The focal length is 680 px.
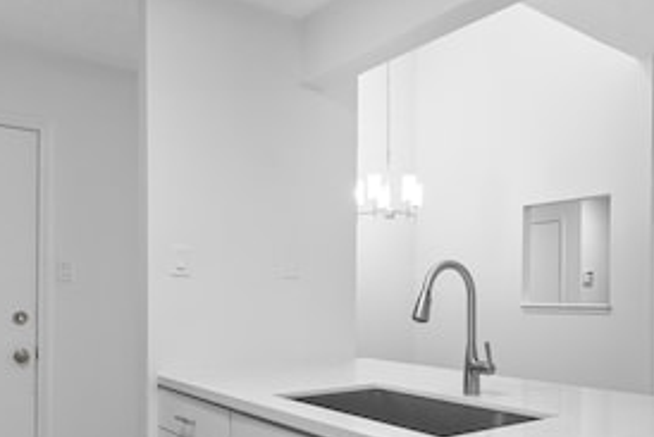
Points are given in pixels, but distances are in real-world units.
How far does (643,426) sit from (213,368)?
68.0 inches

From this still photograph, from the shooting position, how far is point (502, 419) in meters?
1.72

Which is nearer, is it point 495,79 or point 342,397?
point 342,397

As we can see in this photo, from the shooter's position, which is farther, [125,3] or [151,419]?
[125,3]

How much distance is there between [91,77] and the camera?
3.69 metres

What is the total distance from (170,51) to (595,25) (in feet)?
8.65

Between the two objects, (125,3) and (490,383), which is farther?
(125,3)

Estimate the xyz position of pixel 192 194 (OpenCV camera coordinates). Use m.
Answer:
(-0.51, -0.07, 2.73)

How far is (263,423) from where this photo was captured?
1781 mm

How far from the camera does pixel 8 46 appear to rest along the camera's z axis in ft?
11.5

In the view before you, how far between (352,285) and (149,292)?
37.7 inches

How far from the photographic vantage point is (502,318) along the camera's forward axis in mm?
5584

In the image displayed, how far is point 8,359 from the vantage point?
3261mm

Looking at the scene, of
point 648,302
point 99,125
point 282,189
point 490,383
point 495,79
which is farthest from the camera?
point 495,79

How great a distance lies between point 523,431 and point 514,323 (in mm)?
4302

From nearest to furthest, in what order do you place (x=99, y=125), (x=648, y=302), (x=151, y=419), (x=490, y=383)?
(x=490, y=383) → (x=151, y=419) → (x=99, y=125) → (x=648, y=302)

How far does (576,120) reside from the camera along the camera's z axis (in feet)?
16.8

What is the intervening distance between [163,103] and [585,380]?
3.65 m

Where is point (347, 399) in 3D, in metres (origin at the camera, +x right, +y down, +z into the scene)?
(0.07, 0.60, 2.18)

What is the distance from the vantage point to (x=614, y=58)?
15.9 ft

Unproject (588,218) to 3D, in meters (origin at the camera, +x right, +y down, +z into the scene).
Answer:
(1.99, 0.01, 5.02)

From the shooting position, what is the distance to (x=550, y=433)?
1.31 meters

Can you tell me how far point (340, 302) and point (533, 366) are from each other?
2.78 metres
